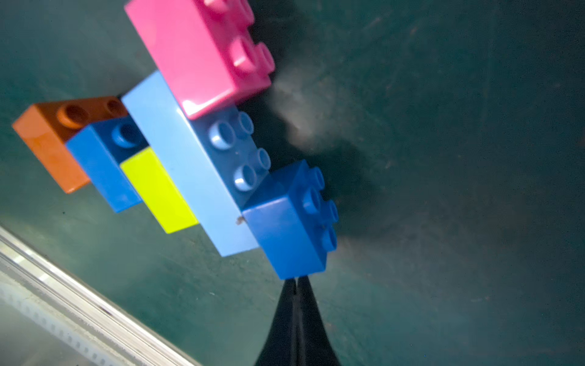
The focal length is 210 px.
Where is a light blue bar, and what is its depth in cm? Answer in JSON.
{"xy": [187, 159], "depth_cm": 6.8}
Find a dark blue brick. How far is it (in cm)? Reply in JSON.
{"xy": [285, 235], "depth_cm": 7.0}
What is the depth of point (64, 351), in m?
0.251
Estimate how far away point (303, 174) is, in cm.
8.2
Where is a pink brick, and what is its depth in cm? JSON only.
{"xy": [196, 53], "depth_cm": 5.6}
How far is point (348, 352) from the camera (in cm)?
13.8
